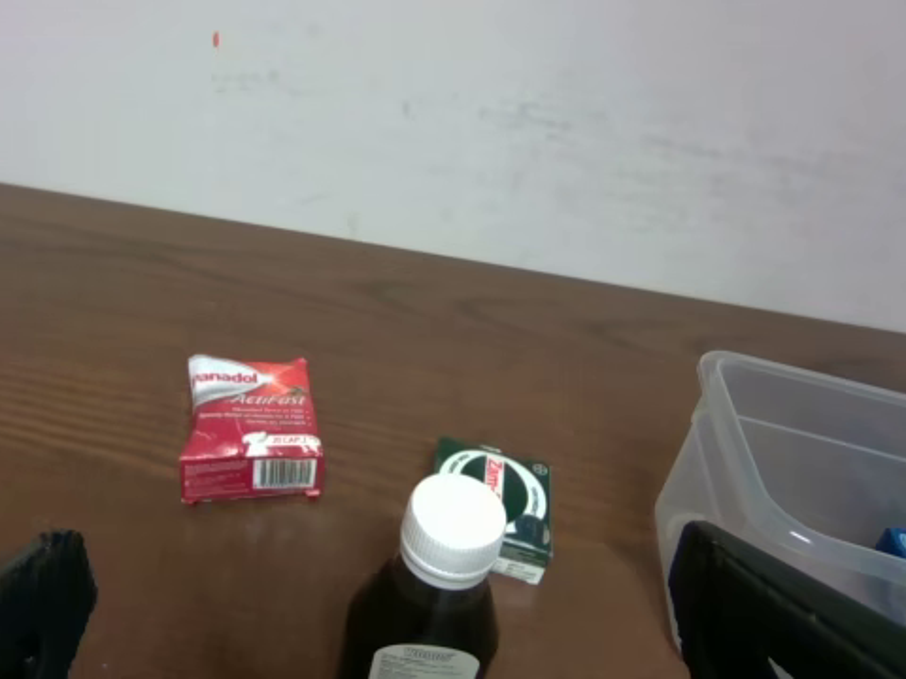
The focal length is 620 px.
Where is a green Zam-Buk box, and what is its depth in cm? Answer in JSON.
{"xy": [516, 478], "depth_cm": 31.7}
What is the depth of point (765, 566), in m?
0.08
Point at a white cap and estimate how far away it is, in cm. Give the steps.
Position in the image: (452, 530)
Endpoints: (438, 587), (466, 477)
Apparent size = √((466 − 438)² + (587 − 477)²) = 114 px
Actual size ≈ 3.3 cm
Depth = focal length × actual size / apparent size = 620 × 3.3 / 114 = 17.9 cm
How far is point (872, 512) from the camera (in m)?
0.34
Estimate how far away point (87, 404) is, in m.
0.36
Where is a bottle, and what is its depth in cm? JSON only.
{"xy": [423, 615], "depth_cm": 18.5}
